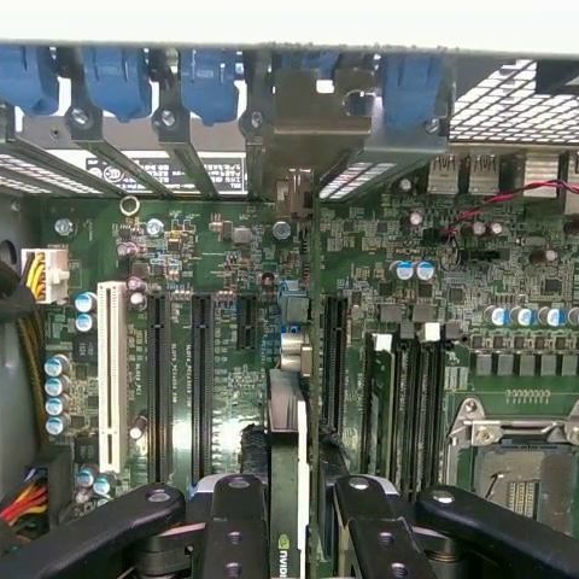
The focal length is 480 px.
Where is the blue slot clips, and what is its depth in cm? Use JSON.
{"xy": [208, 79], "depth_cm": 9.6}
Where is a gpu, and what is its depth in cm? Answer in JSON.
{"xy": [286, 452], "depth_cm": 13.1}
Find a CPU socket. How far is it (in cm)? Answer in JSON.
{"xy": [527, 463], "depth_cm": 22.8}
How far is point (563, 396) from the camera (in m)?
0.228
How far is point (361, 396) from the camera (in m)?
0.225
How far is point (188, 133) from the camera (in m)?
0.111
